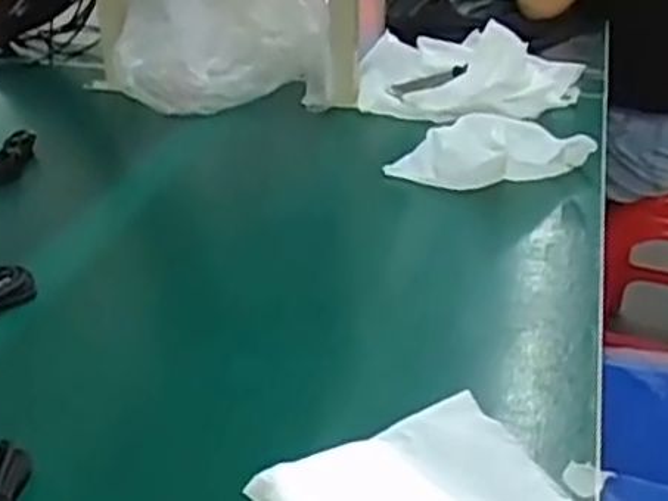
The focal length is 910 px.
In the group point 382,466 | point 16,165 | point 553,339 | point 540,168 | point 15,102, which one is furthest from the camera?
point 15,102

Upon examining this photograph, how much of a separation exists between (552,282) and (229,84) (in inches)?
22.62

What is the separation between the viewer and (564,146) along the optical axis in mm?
994

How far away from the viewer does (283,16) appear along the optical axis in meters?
1.249

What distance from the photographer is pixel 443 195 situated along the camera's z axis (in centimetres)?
96.7

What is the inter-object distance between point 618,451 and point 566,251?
816mm

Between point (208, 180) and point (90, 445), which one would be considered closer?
point (90, 445)

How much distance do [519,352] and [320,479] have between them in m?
0.220

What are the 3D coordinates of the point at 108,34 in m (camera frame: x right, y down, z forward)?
(-0.342, -0.328, 1.376)

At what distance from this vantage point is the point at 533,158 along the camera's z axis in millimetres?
957

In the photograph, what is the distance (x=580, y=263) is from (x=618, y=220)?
3.092 ft

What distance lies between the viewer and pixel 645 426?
1.544 m

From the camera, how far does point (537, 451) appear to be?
60.2 centimetres

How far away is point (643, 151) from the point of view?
1.563 meters

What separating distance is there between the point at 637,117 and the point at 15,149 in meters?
0.970

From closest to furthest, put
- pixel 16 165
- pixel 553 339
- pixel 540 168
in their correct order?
1. pixel 553 339
2. pixel 540 168
3. pixel 16 165

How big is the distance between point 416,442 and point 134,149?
874 millimetres

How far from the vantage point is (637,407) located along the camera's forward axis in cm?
154.0

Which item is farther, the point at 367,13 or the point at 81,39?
the point at 81,39

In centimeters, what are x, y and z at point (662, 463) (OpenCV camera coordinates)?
(54.8, 35.5, 154.0)

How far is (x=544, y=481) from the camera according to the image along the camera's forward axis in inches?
22.72

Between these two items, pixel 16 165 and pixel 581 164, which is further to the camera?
pixel 16 165

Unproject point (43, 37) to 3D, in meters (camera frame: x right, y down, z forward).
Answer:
(-0.508, -0.372, 1.582)
